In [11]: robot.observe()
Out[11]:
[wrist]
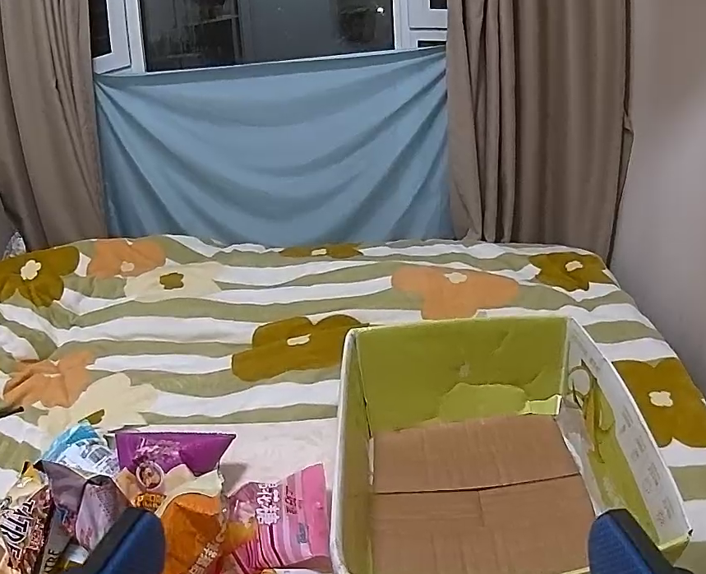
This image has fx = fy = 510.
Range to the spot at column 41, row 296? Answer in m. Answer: approximately 1.22 m
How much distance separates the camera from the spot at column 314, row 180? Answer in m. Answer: approximately 1.71 m
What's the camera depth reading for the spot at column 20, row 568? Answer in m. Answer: approximately 0.34 m
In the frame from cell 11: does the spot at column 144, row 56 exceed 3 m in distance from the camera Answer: no
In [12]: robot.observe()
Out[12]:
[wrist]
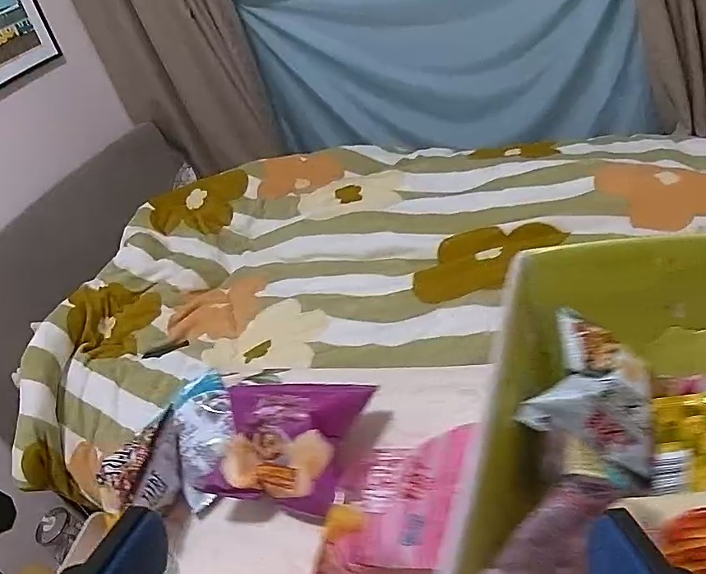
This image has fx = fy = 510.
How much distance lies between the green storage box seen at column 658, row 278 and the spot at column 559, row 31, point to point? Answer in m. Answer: approximately 1.24 m
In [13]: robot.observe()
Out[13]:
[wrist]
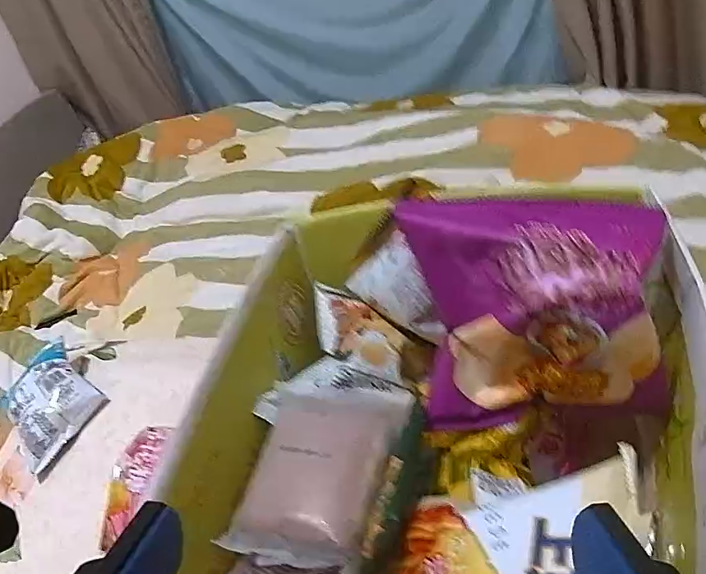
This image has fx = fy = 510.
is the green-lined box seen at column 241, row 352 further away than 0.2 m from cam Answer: yes
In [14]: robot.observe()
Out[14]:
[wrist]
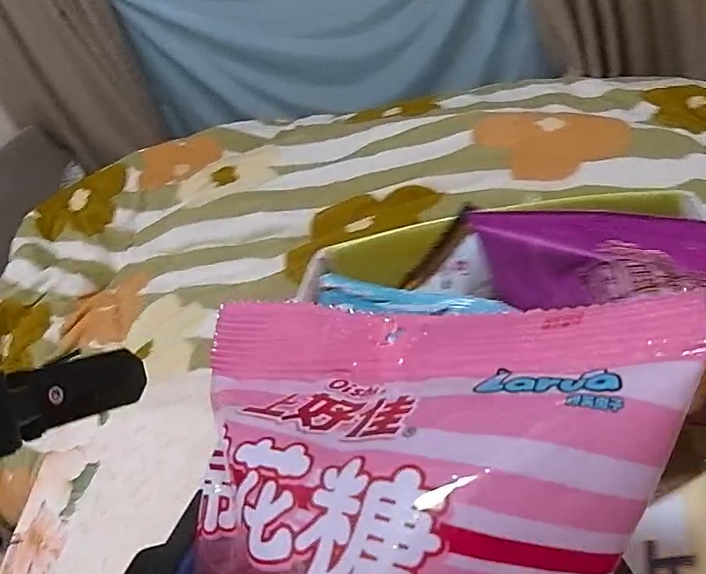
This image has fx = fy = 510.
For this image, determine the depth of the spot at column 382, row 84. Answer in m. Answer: approximately 1.48 m
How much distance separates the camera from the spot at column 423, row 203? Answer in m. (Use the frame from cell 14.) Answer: approximately 0.86 m
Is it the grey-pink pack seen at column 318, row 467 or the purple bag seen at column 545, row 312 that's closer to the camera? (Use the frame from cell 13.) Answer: the purple bag
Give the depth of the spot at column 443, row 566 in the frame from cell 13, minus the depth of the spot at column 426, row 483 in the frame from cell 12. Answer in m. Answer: -0.16 m
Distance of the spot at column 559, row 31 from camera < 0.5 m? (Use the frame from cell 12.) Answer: no
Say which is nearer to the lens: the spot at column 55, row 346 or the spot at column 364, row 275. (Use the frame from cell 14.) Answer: the spot at column 364, row 275
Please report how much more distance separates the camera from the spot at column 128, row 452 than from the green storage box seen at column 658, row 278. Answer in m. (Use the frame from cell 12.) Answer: approximately 0.08 m
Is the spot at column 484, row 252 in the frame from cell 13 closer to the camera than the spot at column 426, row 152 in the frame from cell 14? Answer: yes
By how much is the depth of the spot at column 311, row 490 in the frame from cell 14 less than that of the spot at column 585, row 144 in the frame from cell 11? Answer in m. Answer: 1.37 m
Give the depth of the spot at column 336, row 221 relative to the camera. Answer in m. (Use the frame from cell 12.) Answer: approximately 1.16 m
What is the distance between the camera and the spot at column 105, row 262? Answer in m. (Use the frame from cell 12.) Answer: approximately 1.40 m
